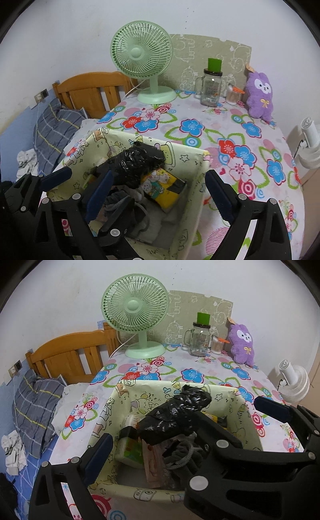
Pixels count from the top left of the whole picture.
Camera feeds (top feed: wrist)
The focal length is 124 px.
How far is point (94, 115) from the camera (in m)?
0.877
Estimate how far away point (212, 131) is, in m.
0.338
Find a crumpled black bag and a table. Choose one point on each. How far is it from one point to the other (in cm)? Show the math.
Crumpled black bag: at (138, 162), depth ~ 14.6 cm
Table: at (200, 111), depth ~ 42.2 cm
Difference in the image plane ~ 21.3 cm
Depth difference = 42.2 - 14.6 = 27.6 cm
Straight-line distance = sqrt(difference in the image plane**2 + depth difference**2) = sqrt(21.3**2 + 27.6**2) = 34.9 cm
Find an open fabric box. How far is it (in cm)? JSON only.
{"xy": [192, 160], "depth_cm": 17.4}
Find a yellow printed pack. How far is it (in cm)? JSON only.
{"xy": [162, 186], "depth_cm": 15.8}
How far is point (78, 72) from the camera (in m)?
0.682
